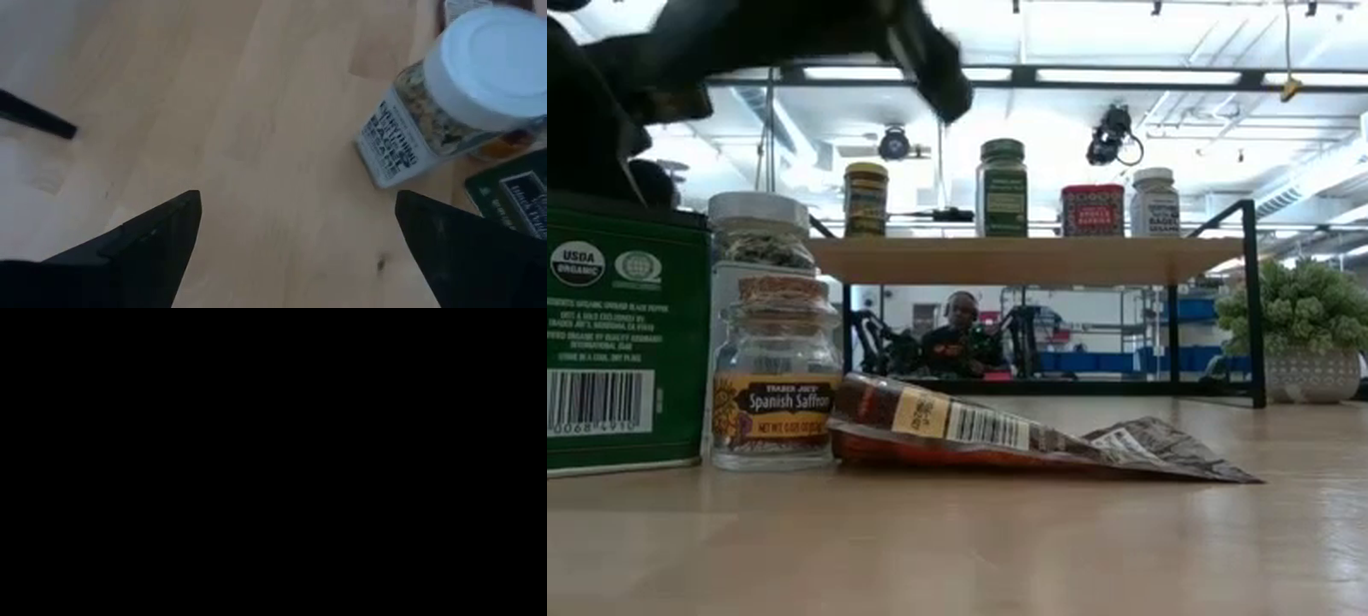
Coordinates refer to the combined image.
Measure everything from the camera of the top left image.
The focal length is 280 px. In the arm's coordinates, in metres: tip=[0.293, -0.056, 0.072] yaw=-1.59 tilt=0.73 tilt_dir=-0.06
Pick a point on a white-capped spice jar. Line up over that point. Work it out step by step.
White-capped spice jar: pixel (457, 93)
Spot straight below the gripper: (288, 228)
Offset right in the image ~ 0.049 m
Offset up in the image ~ 0.031 m
Image right, in the arm's axes = (cos(yaw), sin(yaw)) = (cos(-1.59), sin(-1.59)) = (-0.019, -1.000)
Image up, in the arm's axes = (-sin(yaw), cos(yaw)) = (1.000, -0.019)
Move = offset right * image right + offset up * image up = 0.049 * (-0.019, -1.000) + 0.031 * (1.000, -0.019) = (0.030, -0.050) m
Target = tip + move = (0.293, -0.056) + (0.030, -0.050) = (0.323, -0.106) m
Length of the move = sqrt(0.030**2 + (-0.050)**2) = 0.058 m
Lined up before moving (within 0.02 m)? 0.058 >= 0.02, so no
